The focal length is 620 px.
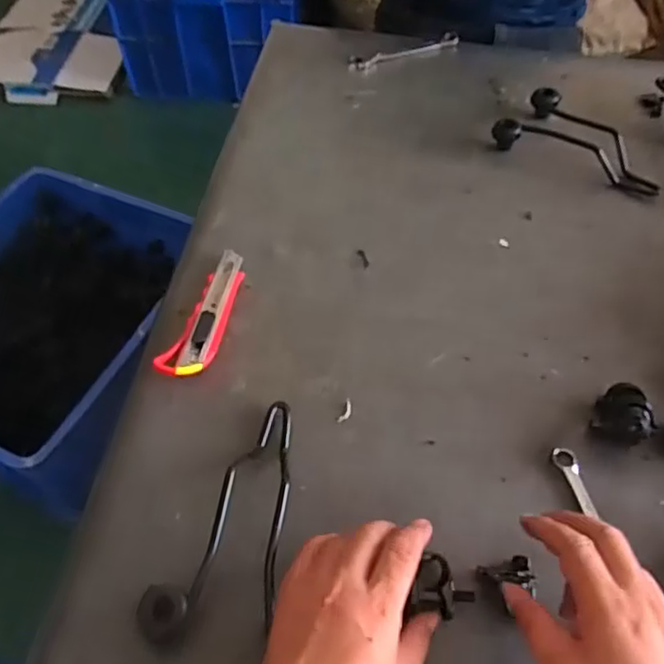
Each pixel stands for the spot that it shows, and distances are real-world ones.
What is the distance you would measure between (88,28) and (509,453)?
2103 mm

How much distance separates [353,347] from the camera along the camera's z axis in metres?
0.585

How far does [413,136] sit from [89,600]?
0.597m

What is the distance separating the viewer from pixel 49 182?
133.4cm

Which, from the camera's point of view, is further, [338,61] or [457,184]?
[338,61]

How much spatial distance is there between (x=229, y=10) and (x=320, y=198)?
127.8 centimetres

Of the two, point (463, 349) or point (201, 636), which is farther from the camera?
point (463, 349)

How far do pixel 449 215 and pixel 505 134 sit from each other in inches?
5.61

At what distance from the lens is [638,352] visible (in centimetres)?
58.1

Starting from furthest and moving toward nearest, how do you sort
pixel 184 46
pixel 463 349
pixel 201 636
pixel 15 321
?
pixel 184 46, pixel 15 321, pixel 463 349, pixel 201 636

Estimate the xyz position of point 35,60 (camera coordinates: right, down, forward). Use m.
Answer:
(-0.935, -0.857, 1.958)

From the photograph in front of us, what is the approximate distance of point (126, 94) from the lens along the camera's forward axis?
194.5cm

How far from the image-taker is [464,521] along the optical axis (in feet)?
1.596

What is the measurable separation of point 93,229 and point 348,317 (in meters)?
0.936

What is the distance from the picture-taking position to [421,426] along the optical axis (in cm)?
53.5

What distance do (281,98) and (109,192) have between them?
2.333 ft

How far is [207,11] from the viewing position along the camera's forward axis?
68.40 inches

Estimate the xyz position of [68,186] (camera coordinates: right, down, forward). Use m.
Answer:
(-0.568, -0.314, 1.337)

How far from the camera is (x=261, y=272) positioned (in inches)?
24.77

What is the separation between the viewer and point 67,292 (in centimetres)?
121.7

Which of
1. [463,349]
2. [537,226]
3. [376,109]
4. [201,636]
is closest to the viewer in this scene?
[201,636]

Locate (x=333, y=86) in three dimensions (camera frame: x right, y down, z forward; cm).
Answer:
(0.2, -32.2, 81.0)

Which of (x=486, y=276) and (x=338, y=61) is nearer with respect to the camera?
(x=486, y=276)
